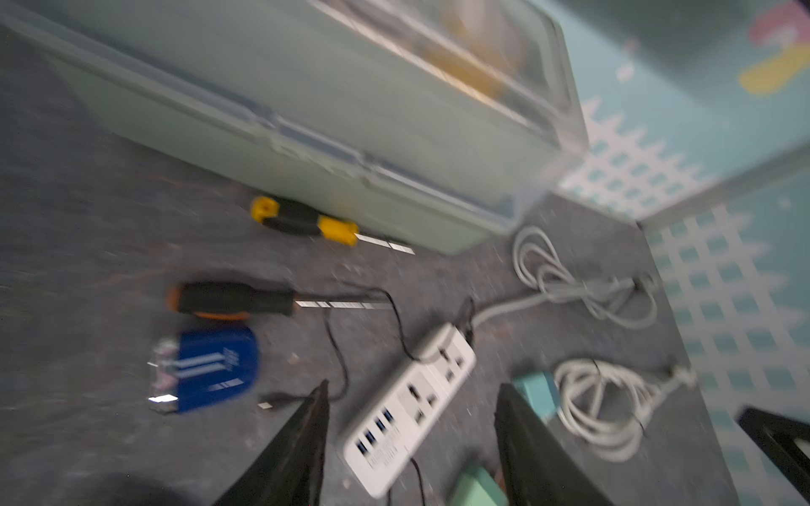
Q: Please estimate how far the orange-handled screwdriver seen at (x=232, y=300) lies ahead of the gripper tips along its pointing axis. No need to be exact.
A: Roughly 13 cm.
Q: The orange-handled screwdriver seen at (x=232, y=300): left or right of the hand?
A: Left.
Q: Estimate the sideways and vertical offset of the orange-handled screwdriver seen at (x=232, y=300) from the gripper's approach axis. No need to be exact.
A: 15 cm to the left / 6 cm down.
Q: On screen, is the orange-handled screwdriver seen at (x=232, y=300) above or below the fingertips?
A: Above.
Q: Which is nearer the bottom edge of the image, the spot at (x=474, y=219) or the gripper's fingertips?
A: The gripper's fingertips.
